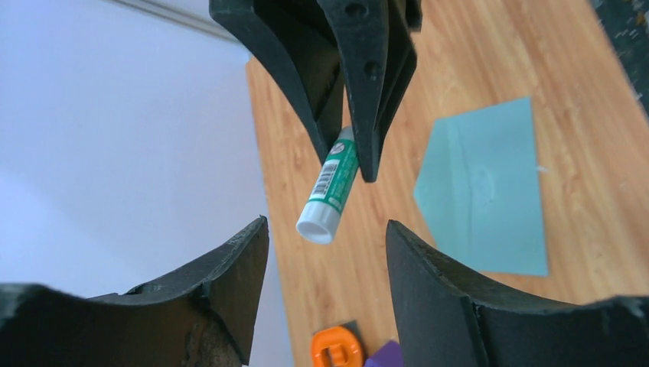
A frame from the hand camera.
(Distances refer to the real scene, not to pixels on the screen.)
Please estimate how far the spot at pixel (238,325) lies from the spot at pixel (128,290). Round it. 0.63 metres
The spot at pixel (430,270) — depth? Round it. 0.09 metres
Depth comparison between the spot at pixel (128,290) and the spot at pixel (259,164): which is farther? the spot at pixel (259,164)
